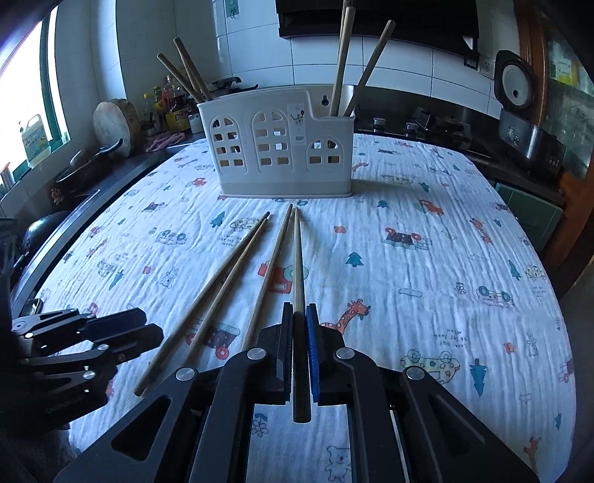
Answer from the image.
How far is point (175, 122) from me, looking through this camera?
Point (175, 122) sits about 755 mm away.
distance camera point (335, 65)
Roughly 778 mm from the viewpoint.
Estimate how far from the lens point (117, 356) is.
That's 97 mm.
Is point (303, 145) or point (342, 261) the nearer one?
The closer one is point (342, 261).
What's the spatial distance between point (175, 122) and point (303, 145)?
Close to 841 mm.
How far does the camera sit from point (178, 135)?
I'd estimate 712 mm.
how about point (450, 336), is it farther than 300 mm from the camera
no
